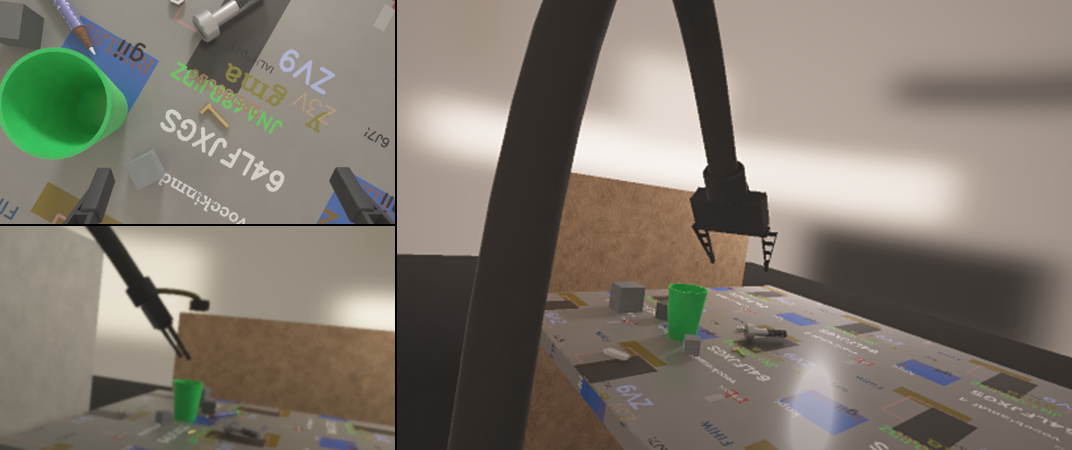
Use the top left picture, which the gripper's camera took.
How far do the fingertips need to slide left or right to match up with the marker? Answer in centimetres. Use a full sentence.

Laterally, the marker lies away from the gripper tips by 13.8 cm left.

How far must the fingertips go to be at the cube @ [145, 170]? Answer in centimetres. Use a full sentence.

The Euclidean distance from the gripper fingertips to the cube @ [145, 170] is 14.9 cm.

Align with the cup: left or right? Use a full sentence.

Relative to the gripper, the cup is on the left.

